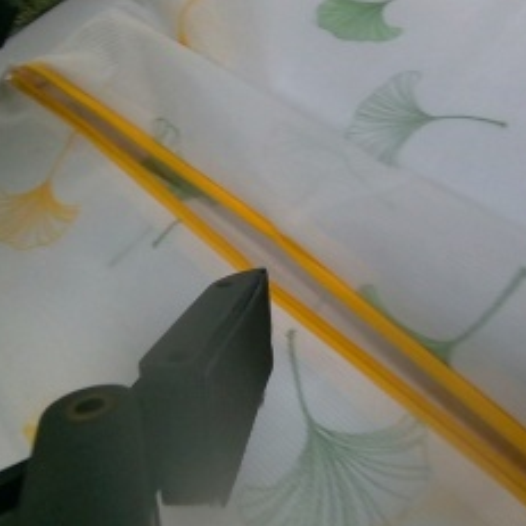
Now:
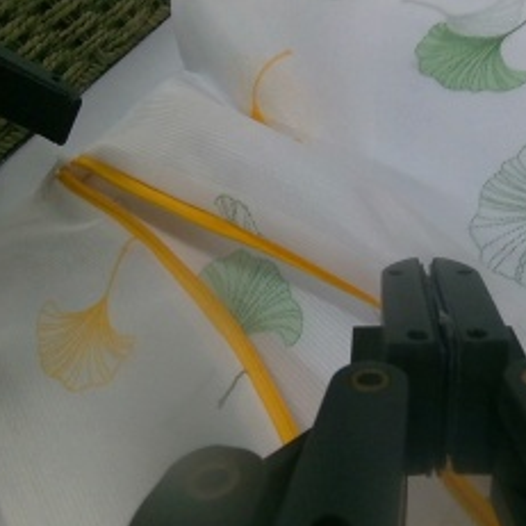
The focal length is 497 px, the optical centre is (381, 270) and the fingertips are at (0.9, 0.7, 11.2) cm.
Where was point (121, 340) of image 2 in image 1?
[66, 209]
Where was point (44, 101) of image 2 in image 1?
out of view
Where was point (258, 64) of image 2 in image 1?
out of view
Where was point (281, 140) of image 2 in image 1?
[202, 63]
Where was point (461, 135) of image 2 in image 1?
[346, 71]
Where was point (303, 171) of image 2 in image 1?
[220, 91]
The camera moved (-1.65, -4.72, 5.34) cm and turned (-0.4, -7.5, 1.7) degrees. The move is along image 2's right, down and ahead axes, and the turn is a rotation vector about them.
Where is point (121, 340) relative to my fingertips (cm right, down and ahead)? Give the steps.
In image 1: (66, 209)
Lens distortion: small
With the camera's turn undone = (66, 209) rotated by (0.4, 7.5, -1.7) degrees = (149, 218)
Disparity in y = 218 − 340 = -122 px
Pixels from centre = 218 − 270 = -52 px
Depth = (focal length × move down − pixels from centre × move ahead) ÷ disparity = (497 × (-4.72) − (-52) × 5.34) ÷ (-122) = (-2345.84 − (-277.68)) ÷ (-122) = -2068.16 ÷ (-122) = 17.0 cm
Right of the camera = (x − centre x) × depth ÷ focal length = (121 − 381) × 17.0 ÷ 497 = -8.9 cm
Down from the camera = (y − centre y) × depth ÷ focal length = (340 − 270) × 17.0 ÷ 497 = 2.4 cm
From the fingertips = (right, down, depth) − fingertips = (-8.9, 2.4, 17.0) − (0.9, 0.7, 11.2) = (-9.8, 1.7, 5.8) cm
Is that point where the fingertips would close? no
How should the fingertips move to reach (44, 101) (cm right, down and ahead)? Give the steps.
In image 1: out of view, so can't triangulate
Depth ≈ 17.9 cm
Right of the camera ≈ -12.3 cm
Down from the camera ≈ -6.2 cm
From the fingertips = (right, down, depth) − fingertips = (-12.3, -6.2, 17.9) − (0.9, 0.7, 11.2) = (-13.2, -6.9, 6.7) cm
Is that point where the fingertips would close? no
